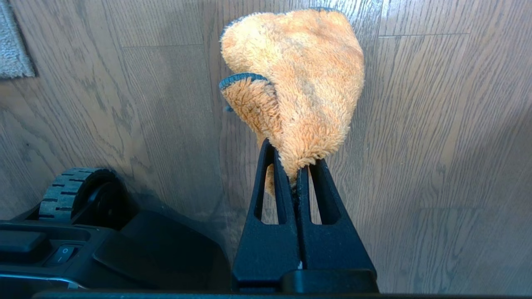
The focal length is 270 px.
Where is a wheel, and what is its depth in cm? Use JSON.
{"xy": [69, 195], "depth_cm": 40.3}
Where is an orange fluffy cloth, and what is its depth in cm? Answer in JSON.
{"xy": [292, 51], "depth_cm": 16.9}
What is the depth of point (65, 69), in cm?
42.7
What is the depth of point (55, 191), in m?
0.41
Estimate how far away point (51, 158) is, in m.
0.51
